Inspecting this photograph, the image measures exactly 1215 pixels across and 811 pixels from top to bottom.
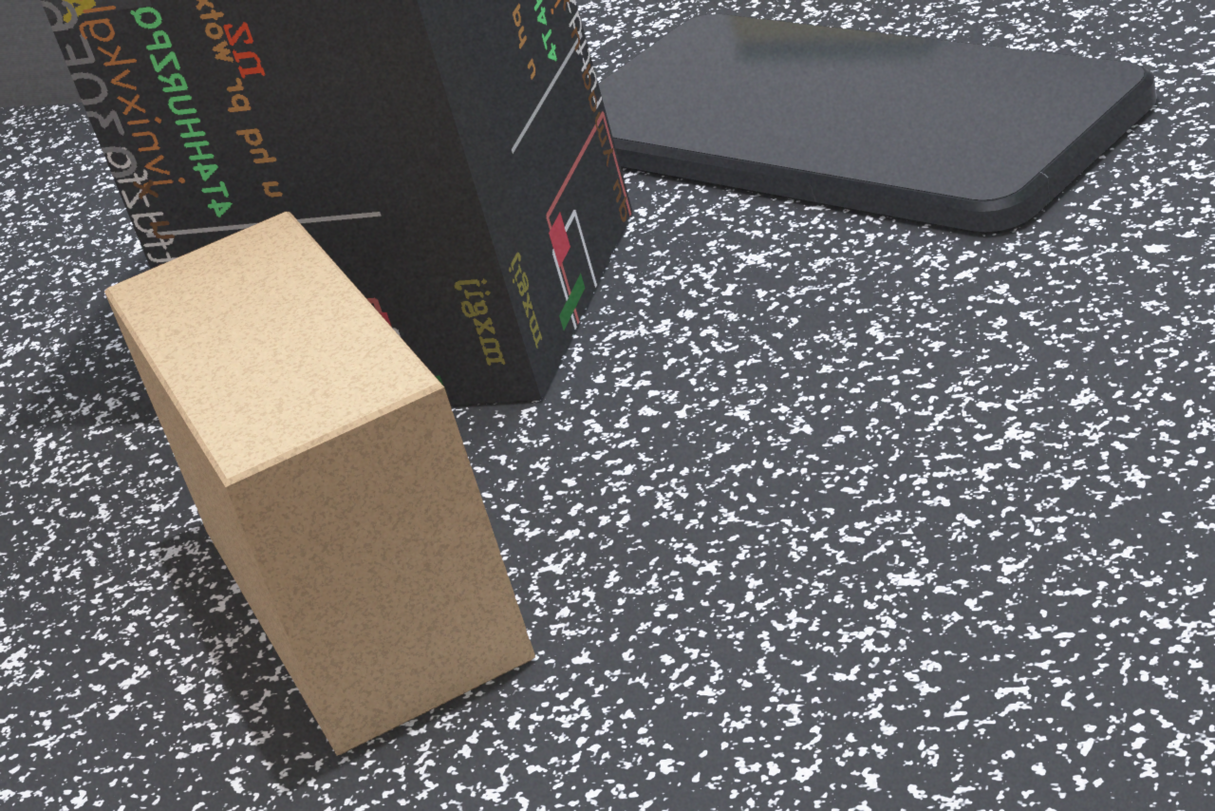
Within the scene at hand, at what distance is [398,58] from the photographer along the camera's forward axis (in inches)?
16.53

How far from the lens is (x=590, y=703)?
0.38 m

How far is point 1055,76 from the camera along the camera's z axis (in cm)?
50.8

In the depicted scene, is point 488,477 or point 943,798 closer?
point 943,798

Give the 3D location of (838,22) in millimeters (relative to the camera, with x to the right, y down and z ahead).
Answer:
(61, -101, 582)

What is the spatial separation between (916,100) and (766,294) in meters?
0.07

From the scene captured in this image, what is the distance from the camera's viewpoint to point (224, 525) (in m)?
0.39

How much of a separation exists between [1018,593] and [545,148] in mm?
154

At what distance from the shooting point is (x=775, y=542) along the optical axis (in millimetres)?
400

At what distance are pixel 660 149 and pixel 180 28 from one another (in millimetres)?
138

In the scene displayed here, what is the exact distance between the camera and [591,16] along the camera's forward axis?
62.7cm

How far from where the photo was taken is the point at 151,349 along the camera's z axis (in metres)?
0.39

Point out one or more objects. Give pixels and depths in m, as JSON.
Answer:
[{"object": "box", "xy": [325, 477], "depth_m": 0.355}]

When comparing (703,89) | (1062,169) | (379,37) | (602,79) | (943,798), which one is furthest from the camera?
(602,79)

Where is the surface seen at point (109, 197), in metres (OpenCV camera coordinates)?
(-0.137, -0.057, 0.604)

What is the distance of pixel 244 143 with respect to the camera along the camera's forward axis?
0.44m

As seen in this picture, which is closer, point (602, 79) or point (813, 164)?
point (813, 164)

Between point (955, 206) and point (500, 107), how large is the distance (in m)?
0.10
